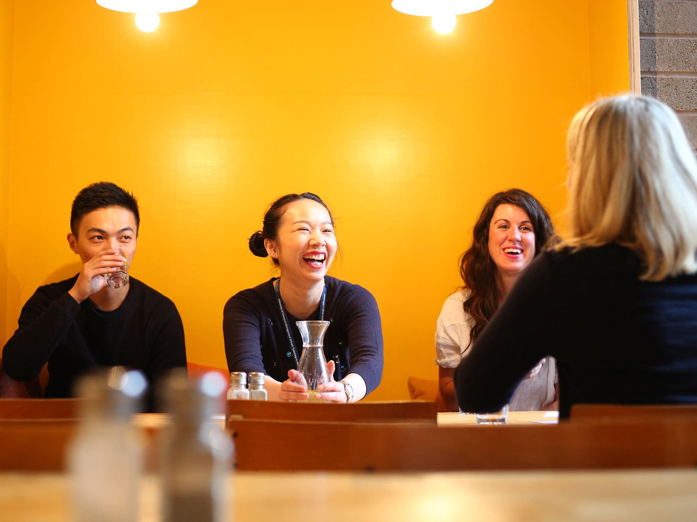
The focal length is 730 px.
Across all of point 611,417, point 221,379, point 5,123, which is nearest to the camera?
point 221,379

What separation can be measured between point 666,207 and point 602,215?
11 centimetres

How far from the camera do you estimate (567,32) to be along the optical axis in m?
3.67

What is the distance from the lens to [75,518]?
0.53 metres

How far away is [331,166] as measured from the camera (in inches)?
142

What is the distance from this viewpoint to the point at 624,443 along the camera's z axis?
950 mm

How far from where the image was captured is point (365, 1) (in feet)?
11.9

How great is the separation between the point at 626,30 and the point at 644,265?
7.27 feet

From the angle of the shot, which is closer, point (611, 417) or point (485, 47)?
point (611, 417)

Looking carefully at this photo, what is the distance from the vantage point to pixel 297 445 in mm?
1164

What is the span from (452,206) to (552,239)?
211 cm

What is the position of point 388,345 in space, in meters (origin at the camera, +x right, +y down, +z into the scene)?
(0.20, 0.41, 3.57)

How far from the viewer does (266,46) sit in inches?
142

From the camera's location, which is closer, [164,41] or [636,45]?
[636,45]

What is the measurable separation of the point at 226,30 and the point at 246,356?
185 centimetres

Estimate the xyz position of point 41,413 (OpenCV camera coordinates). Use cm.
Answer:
(-60, 30, 146)

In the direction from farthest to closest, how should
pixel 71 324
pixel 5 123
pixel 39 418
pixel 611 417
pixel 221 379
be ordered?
pixel 5 123
pixel 71 324
pixel 39 418
pixel 611 417
pixel 221 379

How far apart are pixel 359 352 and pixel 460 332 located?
1.58 feet

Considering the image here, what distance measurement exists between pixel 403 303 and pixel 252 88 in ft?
4.22

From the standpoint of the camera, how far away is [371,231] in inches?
142

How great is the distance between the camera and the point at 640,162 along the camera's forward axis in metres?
1.39

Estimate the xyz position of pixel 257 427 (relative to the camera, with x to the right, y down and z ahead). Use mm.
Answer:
(-150, 275, 1216)
